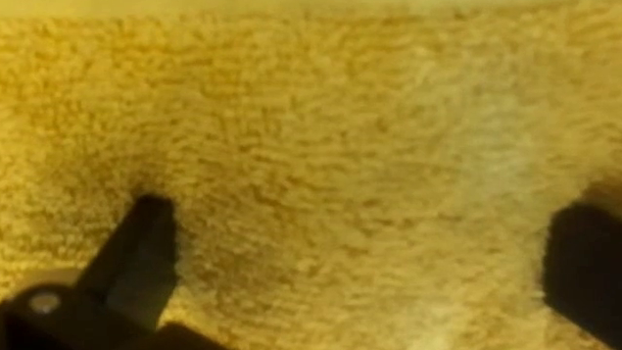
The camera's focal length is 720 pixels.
[request] How far does pixel (502, 222) lie from the point of view of this shot? Report lengths in centimetres.
[reply] 14.5 cm.
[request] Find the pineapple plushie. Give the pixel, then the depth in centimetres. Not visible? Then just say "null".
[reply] null
[request] For this image, determine the depth of the folded yellow terry towel @ (294, 85). Report lengths in centimetres. Not visible? Then just say "null".
[reply] 12.7 cm.
[request] I need to know: is pixel (585, 92) over 5.5 cm from the camera? Write 1 for yes and 0 for no.
[reply] 1
